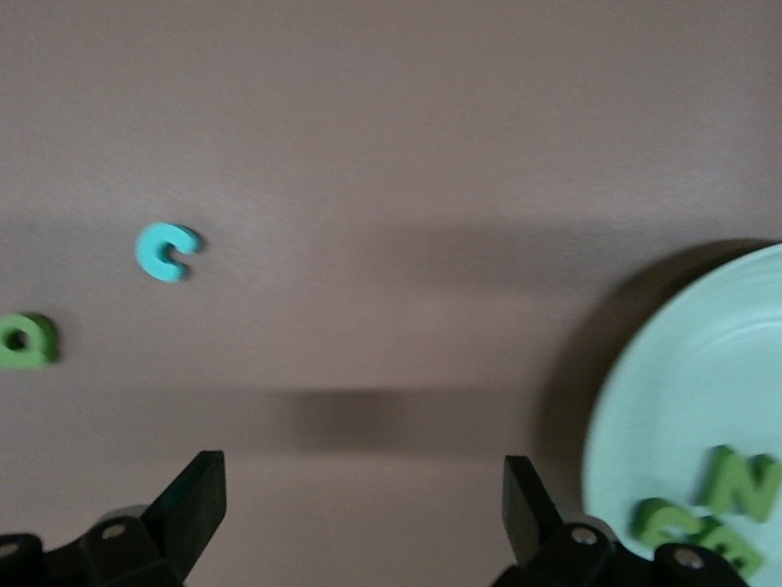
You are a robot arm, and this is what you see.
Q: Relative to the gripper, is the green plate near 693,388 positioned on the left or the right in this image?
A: right
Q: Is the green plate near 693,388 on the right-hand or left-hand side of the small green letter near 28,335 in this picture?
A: right
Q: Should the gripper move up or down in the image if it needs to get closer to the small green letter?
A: up
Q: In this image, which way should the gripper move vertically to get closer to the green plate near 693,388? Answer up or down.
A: up
